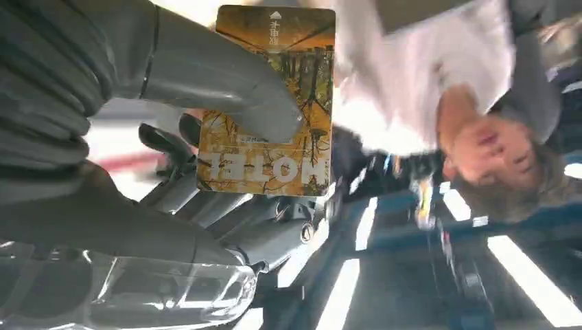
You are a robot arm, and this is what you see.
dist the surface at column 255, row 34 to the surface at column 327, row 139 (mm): 53
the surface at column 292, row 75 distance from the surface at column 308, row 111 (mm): 16
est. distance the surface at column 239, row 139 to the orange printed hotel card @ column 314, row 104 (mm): 34
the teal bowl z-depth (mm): No teal bowl in this image
